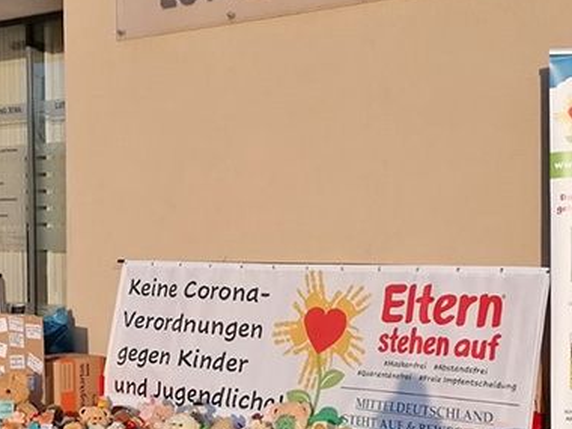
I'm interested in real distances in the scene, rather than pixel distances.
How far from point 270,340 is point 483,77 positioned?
206 cm

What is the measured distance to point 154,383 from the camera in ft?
20.1

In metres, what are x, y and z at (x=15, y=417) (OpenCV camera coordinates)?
(-1.68, 1.26, 5.54)

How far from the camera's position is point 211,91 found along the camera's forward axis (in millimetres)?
6421

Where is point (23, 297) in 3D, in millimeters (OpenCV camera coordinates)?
(-2870, 904, 9785)

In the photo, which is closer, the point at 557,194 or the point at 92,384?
the point at 557,194

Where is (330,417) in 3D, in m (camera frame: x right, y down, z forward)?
(0.25, 1.16, 5.15)

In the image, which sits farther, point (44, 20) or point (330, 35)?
point (44, 20)

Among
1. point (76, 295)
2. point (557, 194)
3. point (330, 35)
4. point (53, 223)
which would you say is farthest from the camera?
point (53, 223)

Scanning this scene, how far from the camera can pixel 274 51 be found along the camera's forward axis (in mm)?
6092

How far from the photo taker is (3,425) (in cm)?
553

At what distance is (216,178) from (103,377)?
168 centimetres

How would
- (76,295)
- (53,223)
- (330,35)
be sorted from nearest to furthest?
(330,35) < (76,295) < (53,223)

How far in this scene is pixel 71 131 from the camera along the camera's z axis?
7.12 metres

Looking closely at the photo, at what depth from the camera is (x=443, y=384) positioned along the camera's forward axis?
504 centimetres

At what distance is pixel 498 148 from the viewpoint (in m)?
5.23

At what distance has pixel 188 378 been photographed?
5.99 m

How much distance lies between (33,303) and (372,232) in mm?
5215

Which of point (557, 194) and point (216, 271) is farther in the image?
point (216, 271)

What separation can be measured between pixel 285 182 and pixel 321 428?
190 cm

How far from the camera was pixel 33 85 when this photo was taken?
32.1 feet

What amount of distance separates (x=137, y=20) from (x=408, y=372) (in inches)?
133

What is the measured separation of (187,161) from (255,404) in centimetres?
188
